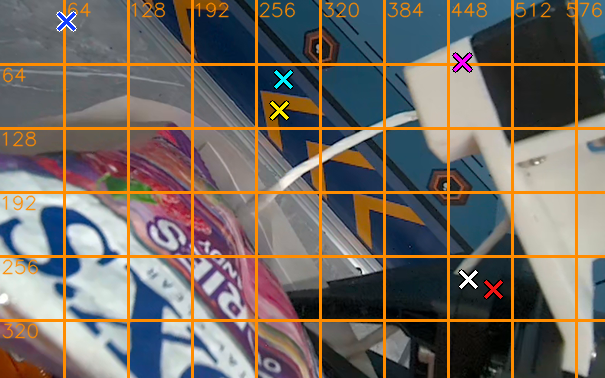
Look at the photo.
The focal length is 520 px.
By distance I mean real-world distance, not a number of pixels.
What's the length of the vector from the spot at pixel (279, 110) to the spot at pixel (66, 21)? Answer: Approximately 26.8 cm.
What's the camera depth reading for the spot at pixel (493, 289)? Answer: Approximately 17.5 cm.
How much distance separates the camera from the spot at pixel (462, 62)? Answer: Approximately 15.2 cm.
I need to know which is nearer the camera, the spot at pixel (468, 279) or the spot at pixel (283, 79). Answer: The spot at pixel (468, 279).
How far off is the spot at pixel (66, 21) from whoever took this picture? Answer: Approximately 52.9 cm.
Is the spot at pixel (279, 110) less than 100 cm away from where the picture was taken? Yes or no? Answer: Yes.
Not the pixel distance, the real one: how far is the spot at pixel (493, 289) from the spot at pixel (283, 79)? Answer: Approximately 47.8 cm.
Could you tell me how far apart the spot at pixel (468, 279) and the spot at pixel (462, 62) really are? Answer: Approximately 6.9 cm.
